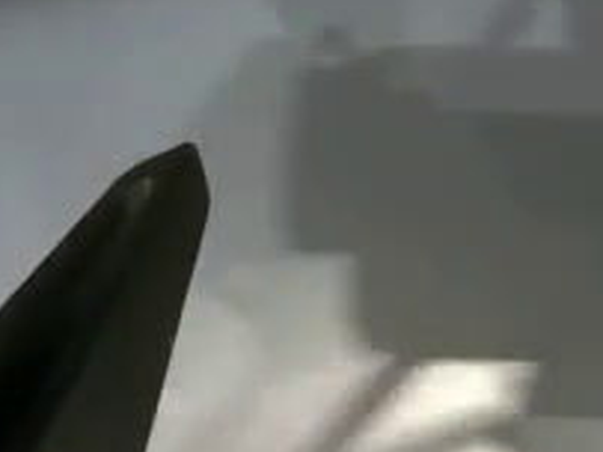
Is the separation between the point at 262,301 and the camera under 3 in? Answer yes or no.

No.

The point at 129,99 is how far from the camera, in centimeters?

It's about 19.5 cm away.

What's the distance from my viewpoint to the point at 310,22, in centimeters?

Looks like 18.4 cm.

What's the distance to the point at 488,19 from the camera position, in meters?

Roughly 0.174 m from the viewpoint.

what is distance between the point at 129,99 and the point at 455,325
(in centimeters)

Approximately 7.5 cm.

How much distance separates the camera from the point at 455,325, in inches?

Depth: 7.0 in.

